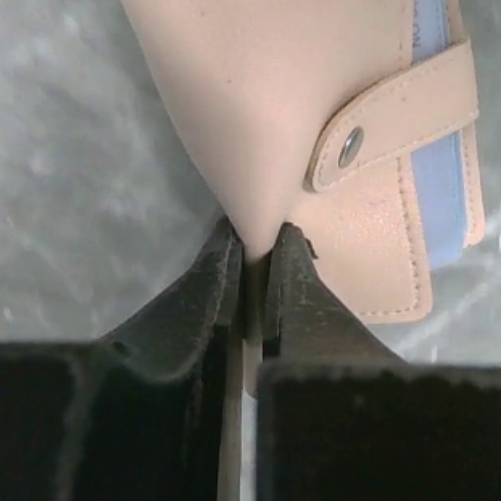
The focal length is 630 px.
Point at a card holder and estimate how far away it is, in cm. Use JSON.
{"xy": [298, 28], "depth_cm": 13.1}
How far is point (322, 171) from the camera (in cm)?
13.9
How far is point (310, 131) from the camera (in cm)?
13.7
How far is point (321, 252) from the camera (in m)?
0.151
